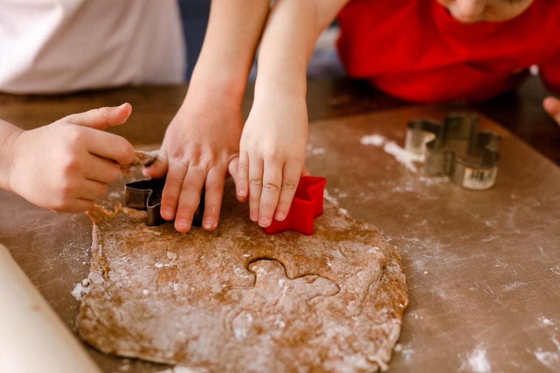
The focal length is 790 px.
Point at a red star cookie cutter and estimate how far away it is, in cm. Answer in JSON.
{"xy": [302, 207], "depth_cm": 59.2}
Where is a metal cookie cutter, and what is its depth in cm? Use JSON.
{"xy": [456, 149], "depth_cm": 74.6}
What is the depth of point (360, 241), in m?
0.599
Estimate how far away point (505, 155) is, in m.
0.735
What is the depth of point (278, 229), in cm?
60.2
